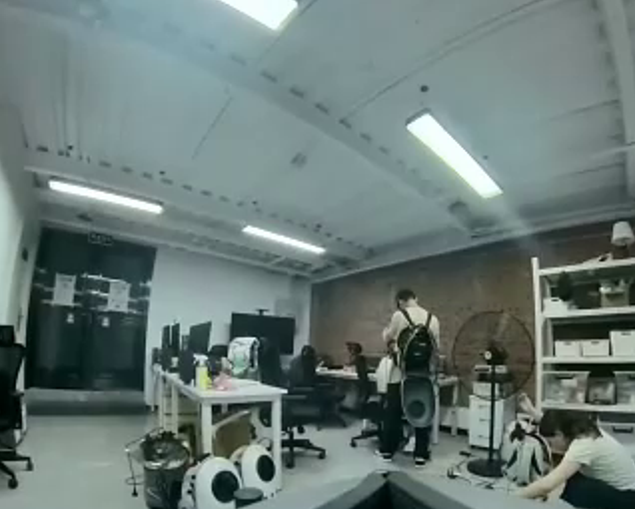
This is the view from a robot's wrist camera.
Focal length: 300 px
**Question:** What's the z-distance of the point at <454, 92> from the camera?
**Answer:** approximately 1.93 meters

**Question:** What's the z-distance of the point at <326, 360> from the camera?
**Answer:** approximately 5.05 meters

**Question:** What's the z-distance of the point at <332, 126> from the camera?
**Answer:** approximately 2.33 meters

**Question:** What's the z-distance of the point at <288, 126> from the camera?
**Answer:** approximately 2.52 meters

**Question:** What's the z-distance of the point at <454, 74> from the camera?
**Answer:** approximately 1.79 meters

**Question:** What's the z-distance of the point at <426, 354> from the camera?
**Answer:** approximately 2.19 meters

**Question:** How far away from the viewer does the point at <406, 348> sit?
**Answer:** approximately 2.21 meters

